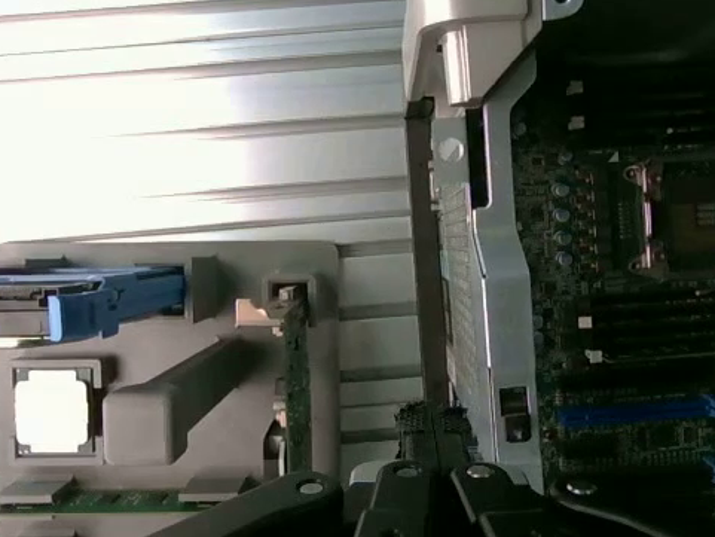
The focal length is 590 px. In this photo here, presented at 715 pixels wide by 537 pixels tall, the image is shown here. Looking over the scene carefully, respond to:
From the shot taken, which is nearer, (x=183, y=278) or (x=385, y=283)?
(x=183, y=278)

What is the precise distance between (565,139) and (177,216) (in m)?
0.245

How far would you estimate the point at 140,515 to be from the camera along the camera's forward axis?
1.154ft

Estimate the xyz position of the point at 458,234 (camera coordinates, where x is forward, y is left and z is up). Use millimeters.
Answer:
(259, -45, 15)

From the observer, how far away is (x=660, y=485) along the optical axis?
0.348m

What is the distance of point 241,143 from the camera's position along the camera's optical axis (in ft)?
1.224

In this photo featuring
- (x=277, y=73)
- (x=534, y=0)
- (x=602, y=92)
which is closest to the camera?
(x=534, y=0)

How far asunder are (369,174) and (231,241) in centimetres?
9.6

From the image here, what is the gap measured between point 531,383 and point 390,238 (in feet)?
0.598

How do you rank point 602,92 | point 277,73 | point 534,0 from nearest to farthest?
point 534,0, point 602,92, point 277,73

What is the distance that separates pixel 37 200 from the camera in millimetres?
384

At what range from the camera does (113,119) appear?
0.378 meters

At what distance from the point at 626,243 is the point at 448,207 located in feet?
0.415

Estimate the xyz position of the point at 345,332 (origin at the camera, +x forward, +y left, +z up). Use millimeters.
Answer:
(375, 7, -40)

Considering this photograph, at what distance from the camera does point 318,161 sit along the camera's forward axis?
370 millimetres

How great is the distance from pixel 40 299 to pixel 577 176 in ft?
0.929

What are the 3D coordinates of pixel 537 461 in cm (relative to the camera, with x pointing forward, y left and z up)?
(20.2, -6.3, -6.8)

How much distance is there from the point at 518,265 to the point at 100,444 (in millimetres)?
291

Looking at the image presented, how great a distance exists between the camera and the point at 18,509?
1.175 feet

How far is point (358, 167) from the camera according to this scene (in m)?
0.369

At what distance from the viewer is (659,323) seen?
0.341 meters

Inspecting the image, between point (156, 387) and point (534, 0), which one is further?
point (156, 387)
